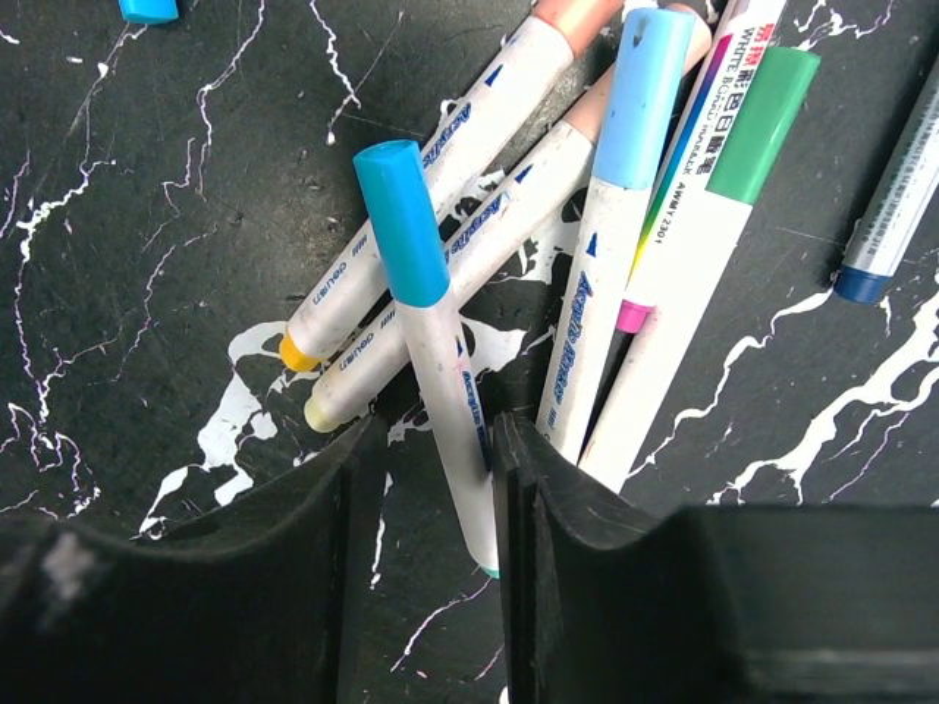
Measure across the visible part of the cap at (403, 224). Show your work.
Physical size ≈ 1.2 cm
Edges: (375, 233), (435, 216)
Size in the image = √((435 − 375)² + (233 − 216)²) = 62 px
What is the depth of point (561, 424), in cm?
14.2
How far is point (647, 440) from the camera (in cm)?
16.1
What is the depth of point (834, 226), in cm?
13.8
